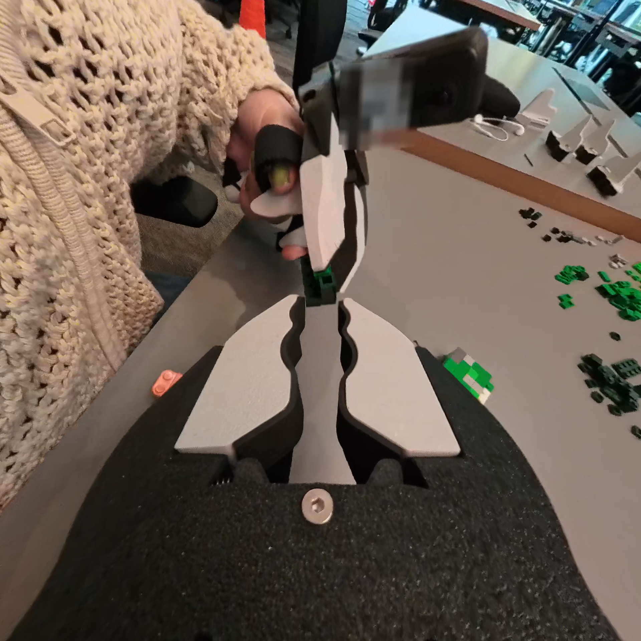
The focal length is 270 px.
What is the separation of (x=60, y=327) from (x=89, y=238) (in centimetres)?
4.5

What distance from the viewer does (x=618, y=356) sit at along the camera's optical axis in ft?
0.90

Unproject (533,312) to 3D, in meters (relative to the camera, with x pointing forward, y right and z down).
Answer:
(0.283, 0.224, -0.008)

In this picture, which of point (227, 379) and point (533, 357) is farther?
point (533, 357)

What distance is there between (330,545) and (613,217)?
604 mm

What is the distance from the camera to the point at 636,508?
0.19 metres

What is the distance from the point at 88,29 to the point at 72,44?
16 millimetres

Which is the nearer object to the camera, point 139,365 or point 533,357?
point 139,365

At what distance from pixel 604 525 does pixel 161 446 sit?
281mm

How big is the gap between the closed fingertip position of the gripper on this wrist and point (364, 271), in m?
0.13

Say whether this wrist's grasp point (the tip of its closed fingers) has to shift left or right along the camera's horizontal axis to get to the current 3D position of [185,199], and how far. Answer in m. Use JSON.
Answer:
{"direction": "left", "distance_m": 0.168}

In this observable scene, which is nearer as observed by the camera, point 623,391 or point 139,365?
point 139,365

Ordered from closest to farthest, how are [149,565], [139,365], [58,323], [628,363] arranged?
1. [149,565]
2. [58,323]
3. [139,365]
4. [628,363]

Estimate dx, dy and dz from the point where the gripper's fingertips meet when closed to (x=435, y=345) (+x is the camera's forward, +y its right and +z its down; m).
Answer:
(0.091, 0.100, 0.031)

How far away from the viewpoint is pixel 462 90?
6.56 inches

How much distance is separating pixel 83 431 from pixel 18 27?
17.5 cm

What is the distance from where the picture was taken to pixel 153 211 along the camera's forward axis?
290 mm

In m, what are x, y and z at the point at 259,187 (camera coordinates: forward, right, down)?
(0.164, -0.037, -0.081)

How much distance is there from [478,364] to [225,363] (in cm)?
20.1

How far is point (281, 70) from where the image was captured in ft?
7.44

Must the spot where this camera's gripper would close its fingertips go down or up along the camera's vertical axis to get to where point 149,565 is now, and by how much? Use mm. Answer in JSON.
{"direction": "down", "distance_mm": 48}

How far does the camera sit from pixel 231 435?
0.214ft

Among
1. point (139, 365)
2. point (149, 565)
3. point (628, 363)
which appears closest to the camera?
point (149, 565)

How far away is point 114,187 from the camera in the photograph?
155mm

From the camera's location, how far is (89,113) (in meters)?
0.12

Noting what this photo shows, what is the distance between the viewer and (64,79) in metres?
0.11

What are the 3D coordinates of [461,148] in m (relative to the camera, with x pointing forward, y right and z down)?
(0.397, 0.208, -0.255)
